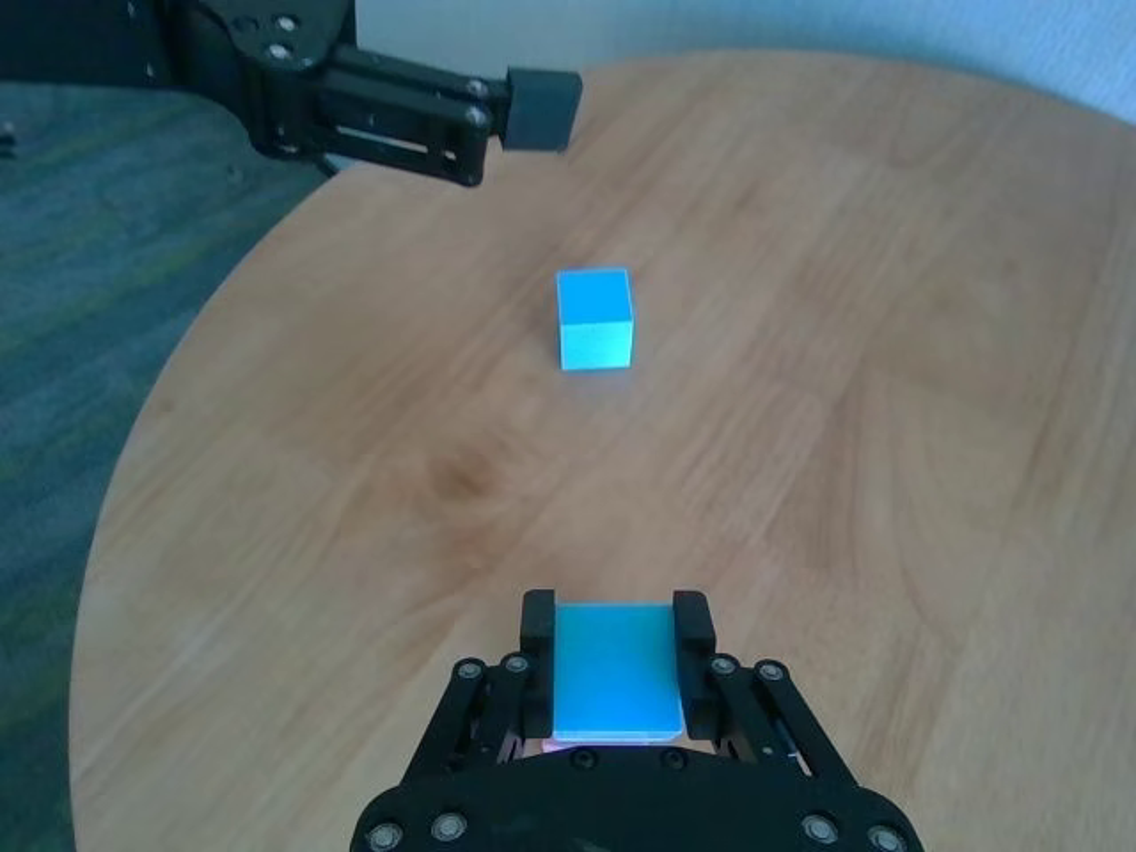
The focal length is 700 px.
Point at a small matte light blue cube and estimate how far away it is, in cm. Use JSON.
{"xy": [593, 297], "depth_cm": 29.0}
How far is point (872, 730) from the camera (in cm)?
22.6
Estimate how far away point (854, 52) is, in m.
0.495
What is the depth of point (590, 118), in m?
0.407
